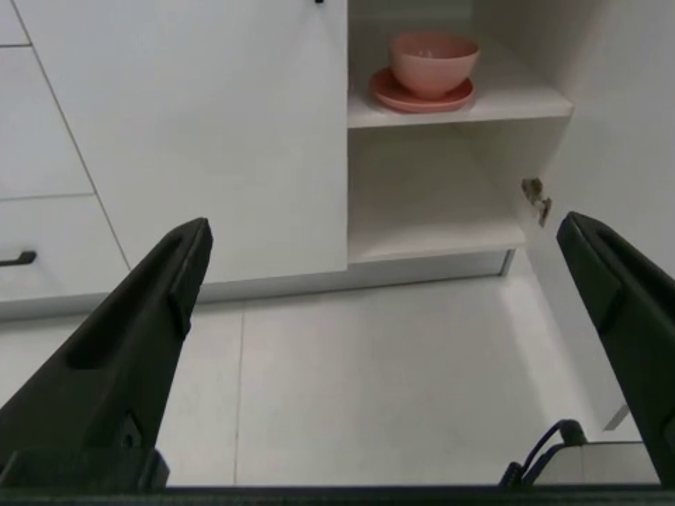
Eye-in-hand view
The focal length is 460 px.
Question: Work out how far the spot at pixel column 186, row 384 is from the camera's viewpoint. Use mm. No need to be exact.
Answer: 779 mm

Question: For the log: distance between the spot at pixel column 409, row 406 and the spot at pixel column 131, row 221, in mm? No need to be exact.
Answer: 531 mm

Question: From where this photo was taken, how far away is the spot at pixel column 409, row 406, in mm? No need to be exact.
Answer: 747 mm

